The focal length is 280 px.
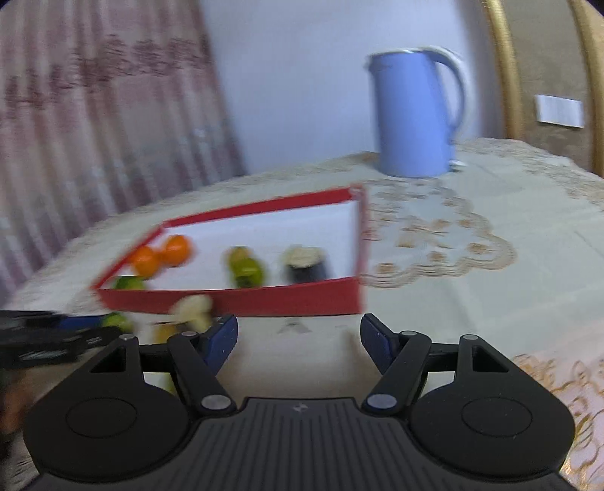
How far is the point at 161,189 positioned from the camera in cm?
108.2

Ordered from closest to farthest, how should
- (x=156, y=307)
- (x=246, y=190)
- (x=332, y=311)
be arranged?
(x=332, y=311), (x=156, y=307), (x=246, y=190)

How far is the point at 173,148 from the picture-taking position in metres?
1.128

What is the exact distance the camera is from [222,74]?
1190mm

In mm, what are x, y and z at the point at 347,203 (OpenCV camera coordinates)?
(63, -61, 359)

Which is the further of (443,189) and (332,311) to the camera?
(443,189)

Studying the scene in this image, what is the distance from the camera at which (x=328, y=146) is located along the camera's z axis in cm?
117.2

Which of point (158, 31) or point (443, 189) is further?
point (158, 31)

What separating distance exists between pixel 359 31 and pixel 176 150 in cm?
93.8

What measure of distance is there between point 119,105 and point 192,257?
3.152ft

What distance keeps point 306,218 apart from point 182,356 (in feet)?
1.021

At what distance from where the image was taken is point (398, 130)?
17.13 inches

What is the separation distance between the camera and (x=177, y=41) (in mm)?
987

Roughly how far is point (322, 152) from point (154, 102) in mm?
786

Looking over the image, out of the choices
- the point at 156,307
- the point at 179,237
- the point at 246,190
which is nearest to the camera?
the point at 156,307

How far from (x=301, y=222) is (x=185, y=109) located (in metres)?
1.152

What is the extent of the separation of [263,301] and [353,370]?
0.089 m

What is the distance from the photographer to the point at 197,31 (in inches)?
41.86

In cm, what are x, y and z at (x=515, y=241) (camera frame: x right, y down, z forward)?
(22.5, -1.0, 23.0)

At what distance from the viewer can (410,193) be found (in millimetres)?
392

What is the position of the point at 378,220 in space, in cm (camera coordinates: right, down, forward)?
(9.8, -3.8, 33.8)

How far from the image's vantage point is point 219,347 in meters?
0.105

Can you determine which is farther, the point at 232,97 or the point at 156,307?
the point at 232,97
